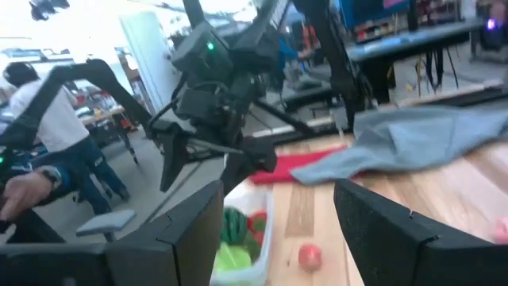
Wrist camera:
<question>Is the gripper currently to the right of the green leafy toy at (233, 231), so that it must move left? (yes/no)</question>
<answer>yes</answer>
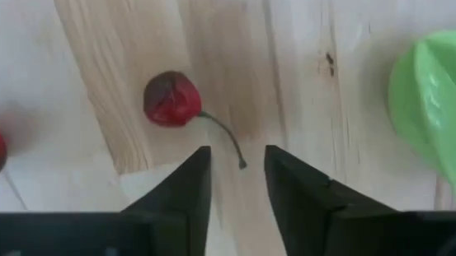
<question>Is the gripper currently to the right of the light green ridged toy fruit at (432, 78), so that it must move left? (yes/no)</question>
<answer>no</answer>
